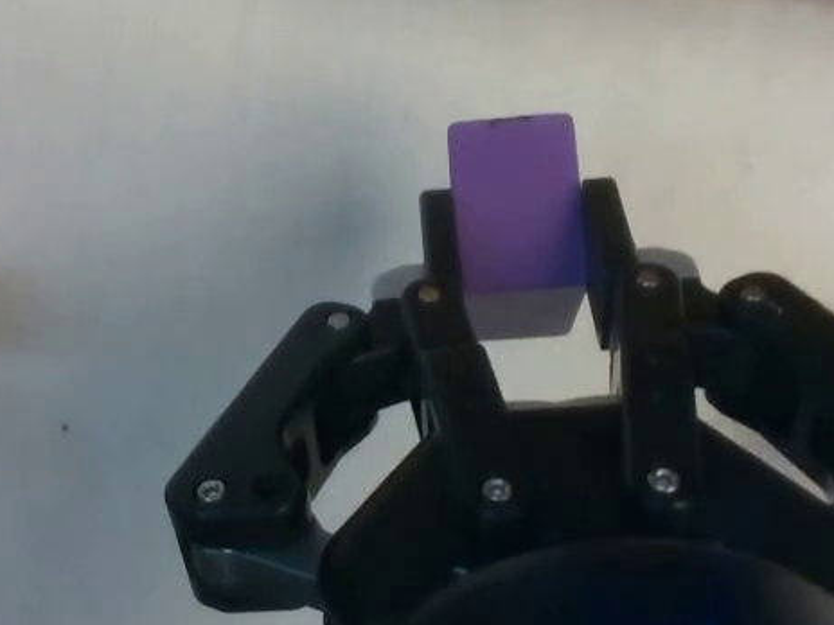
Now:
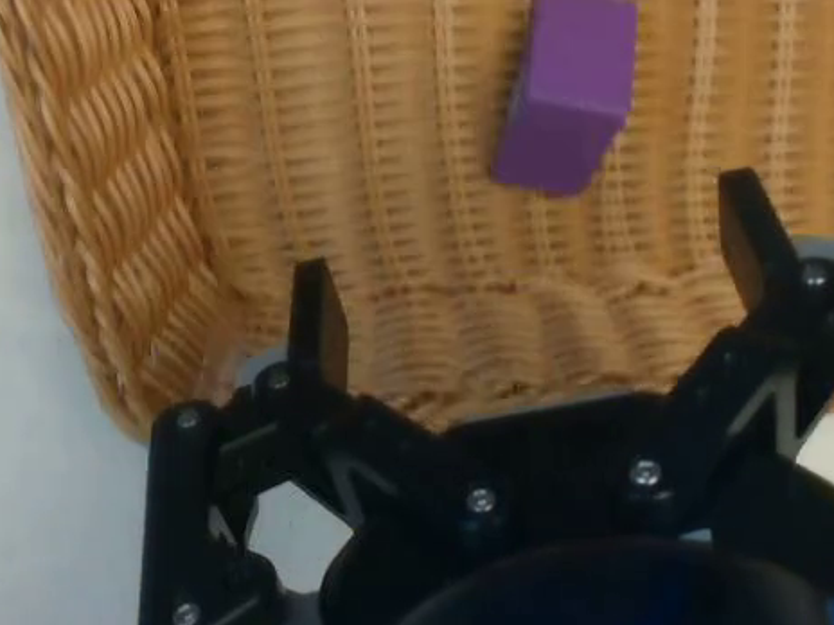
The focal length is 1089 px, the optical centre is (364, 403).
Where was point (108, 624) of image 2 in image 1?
[146, 208]
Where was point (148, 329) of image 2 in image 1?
out of view
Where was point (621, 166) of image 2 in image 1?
out of view
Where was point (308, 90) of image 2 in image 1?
out of view
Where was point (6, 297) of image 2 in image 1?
out of view
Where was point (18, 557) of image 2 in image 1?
[54, 93]
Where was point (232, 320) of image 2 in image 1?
out of view
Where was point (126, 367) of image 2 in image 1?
out of view
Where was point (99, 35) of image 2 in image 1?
out of view
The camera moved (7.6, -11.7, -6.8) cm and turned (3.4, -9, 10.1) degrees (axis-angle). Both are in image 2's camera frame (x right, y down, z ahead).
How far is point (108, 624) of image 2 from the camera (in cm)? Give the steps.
Match in image 1: (146, 208)
Lens distortion: small
Without the rotation = (146, 208) rotated by (-3.4, 9, -10.1) degrees = (296, 302)
Parallax in y = 302 - 624 = -322 px
Pixels from centre = 302 - 403 = -101 px
Depth = (focal length · move down - pixels from centre · move ahead) / parallax = (1089 · (-11.7) - (-101) · (-6.8)) / (-322) = (-12741.3 - 686.8) / (-322) = -13428.1 / (-322) = 41.7 cm
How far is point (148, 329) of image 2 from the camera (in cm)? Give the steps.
Match in image 1: out of view, so can't triangulate
Estimated depth ≈ 32.2 cm
